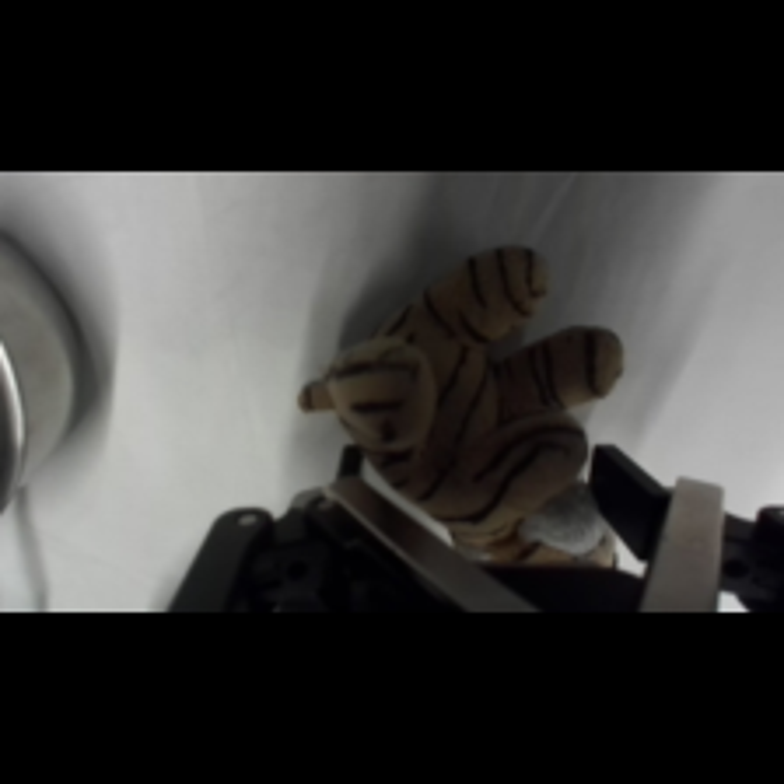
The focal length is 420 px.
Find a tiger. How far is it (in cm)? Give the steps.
Pixel: (470, 411)
Edge pixels: (400, 312), (573, 485)
Size in pixels = √((573 − 400)² + (485 − 312)²) = 245 px
Real size ≈ 7.9 cm
Distance = focal length × real size / size in pixels = 420 × 7.9 / 245 = 13.5 cm
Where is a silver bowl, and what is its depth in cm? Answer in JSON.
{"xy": [33, 407], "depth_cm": 13.6}
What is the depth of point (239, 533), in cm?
9.6
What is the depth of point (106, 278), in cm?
16.4
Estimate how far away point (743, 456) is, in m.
0.194
